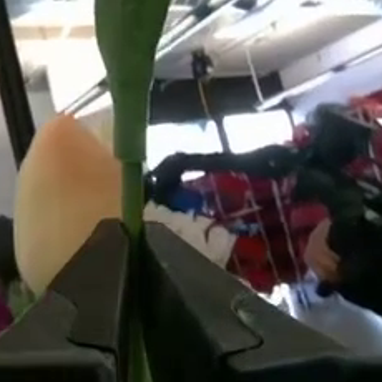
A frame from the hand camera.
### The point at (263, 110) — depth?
Approximately 599.0 centimeters.

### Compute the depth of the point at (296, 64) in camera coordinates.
About 602.1 centimeters.

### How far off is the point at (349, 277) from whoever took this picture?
It's 85.6 centimeters away.

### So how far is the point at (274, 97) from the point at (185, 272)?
The distance is about 613.9 centimeters.

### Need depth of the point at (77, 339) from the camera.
6.2 centimeters or so.

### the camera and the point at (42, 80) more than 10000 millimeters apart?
no

